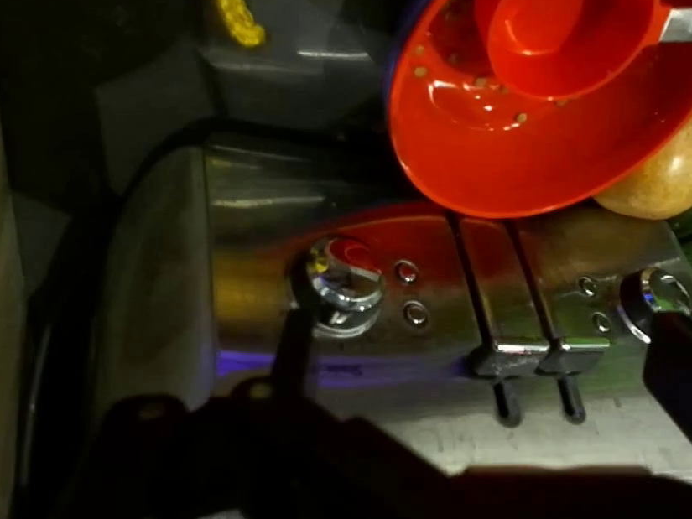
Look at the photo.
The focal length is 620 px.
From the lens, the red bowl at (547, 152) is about 289 millimeters away.
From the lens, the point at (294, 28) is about 247 millimeters away.
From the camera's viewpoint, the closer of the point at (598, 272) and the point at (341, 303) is the point at (341, 303).
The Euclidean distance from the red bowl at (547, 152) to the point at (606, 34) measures 64 millimeters.
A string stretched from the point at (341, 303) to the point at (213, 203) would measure 62 millimeters.
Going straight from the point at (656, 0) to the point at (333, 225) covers 141 millimeters.
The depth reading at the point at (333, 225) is 245 millimeters.
